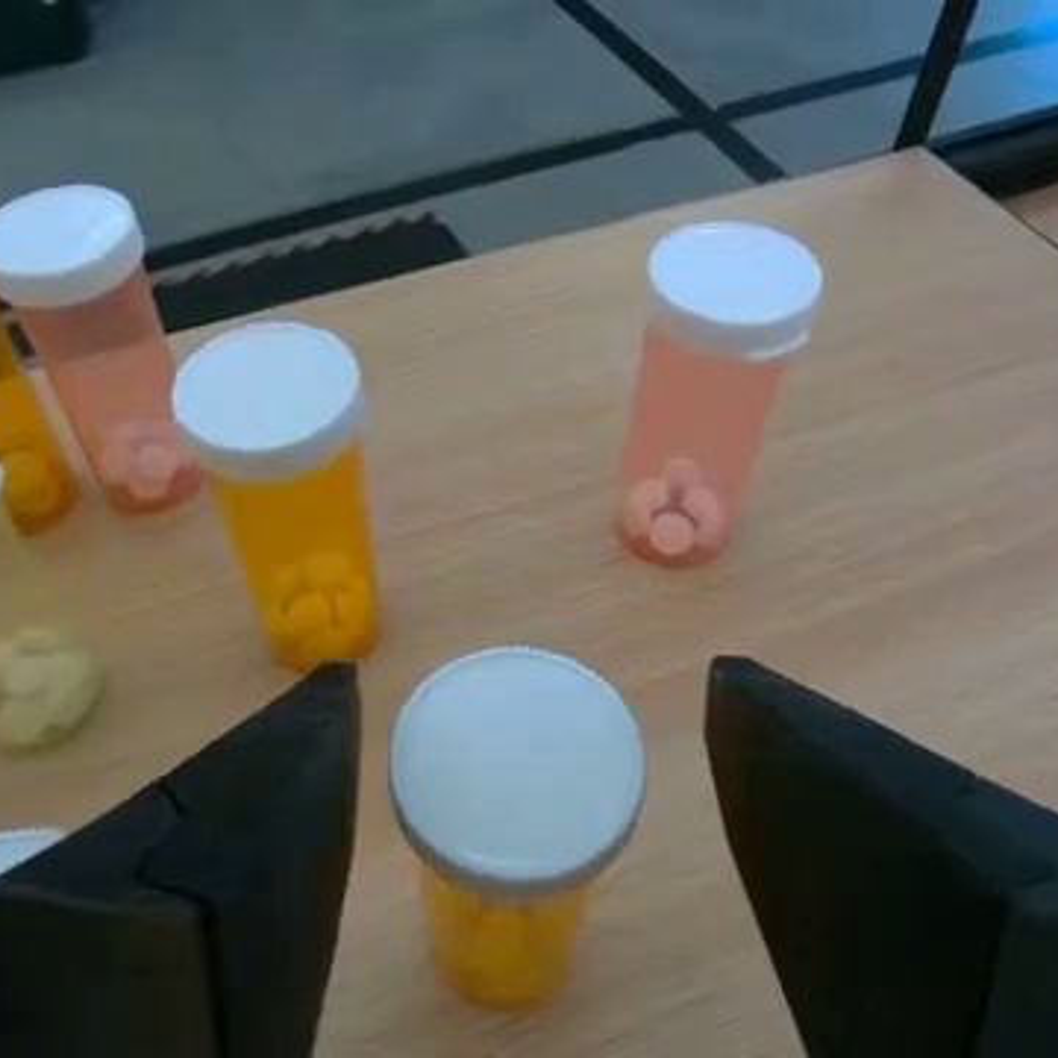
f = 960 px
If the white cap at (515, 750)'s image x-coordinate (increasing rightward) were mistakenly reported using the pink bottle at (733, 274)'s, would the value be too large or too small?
Too large.
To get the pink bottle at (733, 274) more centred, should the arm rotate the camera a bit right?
Yes.
